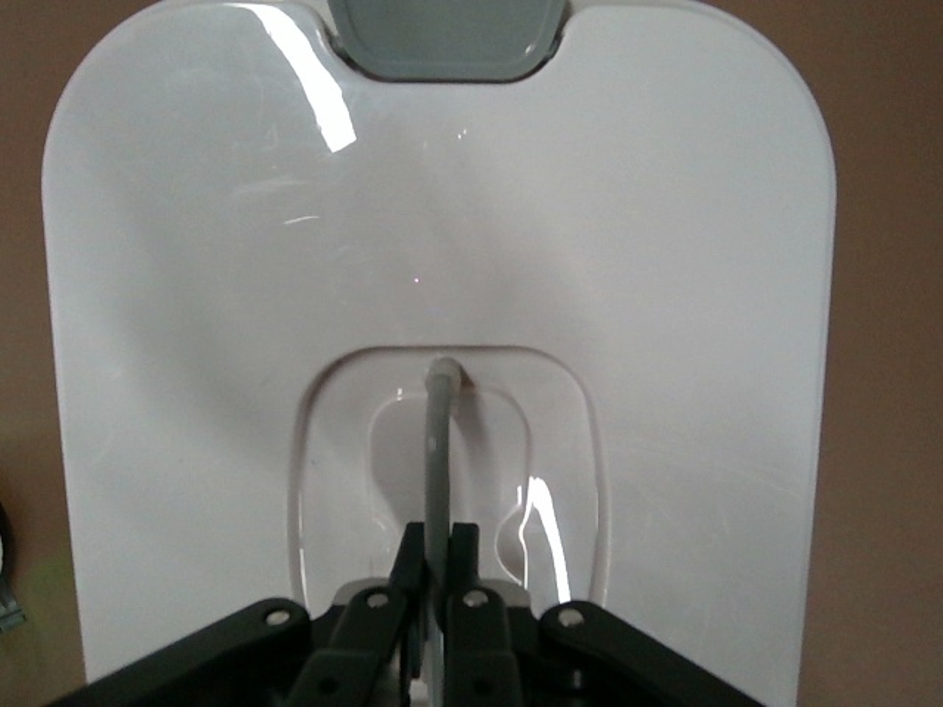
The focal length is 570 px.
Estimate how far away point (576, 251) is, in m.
0.16
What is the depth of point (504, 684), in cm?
8.6
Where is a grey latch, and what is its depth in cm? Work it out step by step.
Position in the image: (401, 40)
Endpoints: (341, 41), (553, 41)
Size in the image = 553 - 341 = 212 px
Physical size ≈ 5.6 cm
Distance from the camera = focal length × physical size / size in the image = 570 × 5.6 / 212 = 15.1 cm
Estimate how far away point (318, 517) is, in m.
0.17
